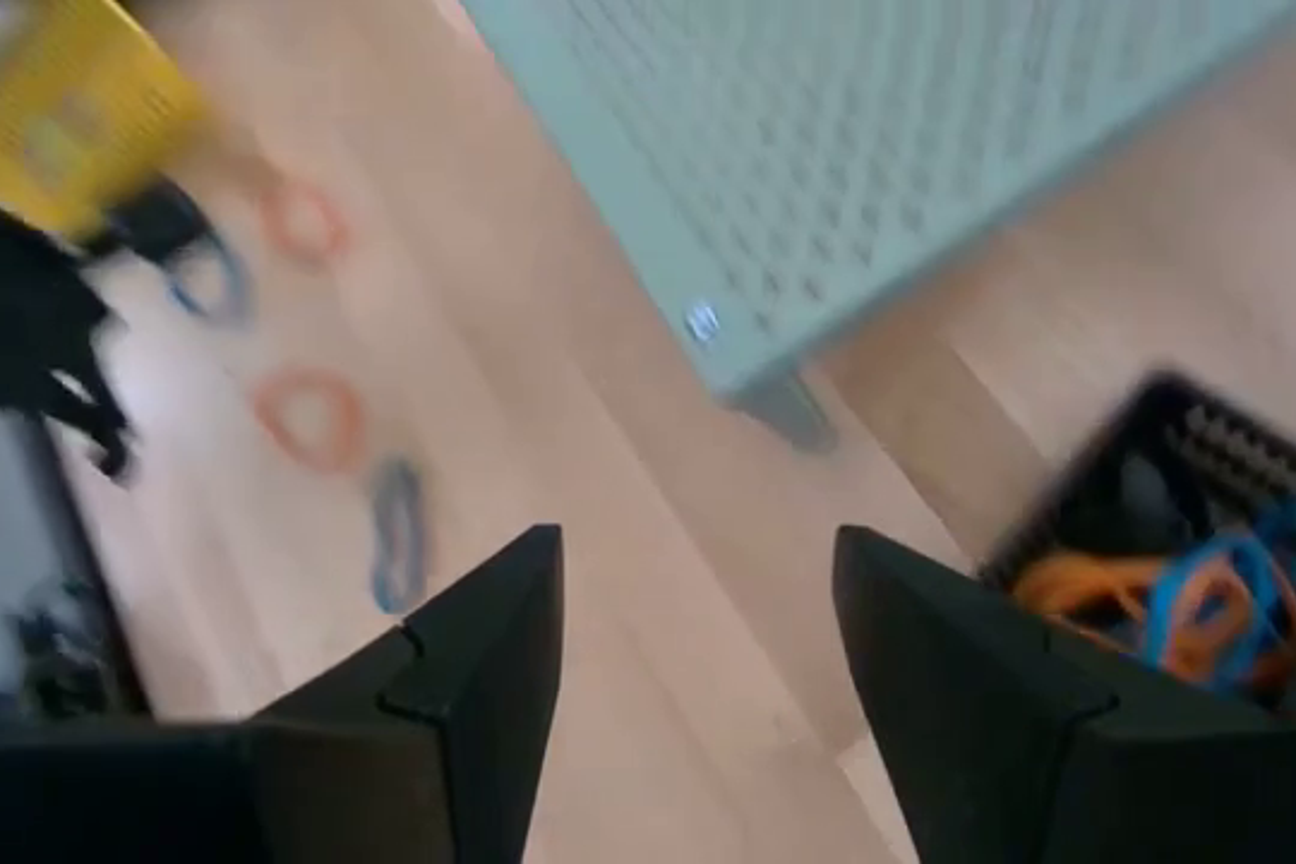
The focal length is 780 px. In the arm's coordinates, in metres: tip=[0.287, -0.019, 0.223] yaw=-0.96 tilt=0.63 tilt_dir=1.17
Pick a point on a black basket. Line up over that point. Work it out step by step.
Black basket: pixel (1215, 481)
Going straight down, the gripper lands at: (863, 557)
Error right in the picture: about 0.126 m
Error up in the picture: about 0.029 m
Picture right, in the arm's axes = (cos(yaw), sin(yaw)) = (cos(-0.96), sin(-0.96)) = (0.574, -0.819)
Picture up, in the arm's axes = (-sin(yaw), cos(yaw)) = (0.819, 0.574)
Move = error right * picture right + error up * picture up = 0.126 * (0.574, -0.819) + 0.029 * (0.819, 0.574) = (0.096, -0.087) m
Goal = tip + move = (0.287, -0.019) + (0.096, -0.087) = (0.383, -0.106) m
Distance to move = sqrt(0.096^2 + (-0.087)^2) = 0.130 m
Lined up already (within 0.02 m)? 0.130 >= 0.02, so no
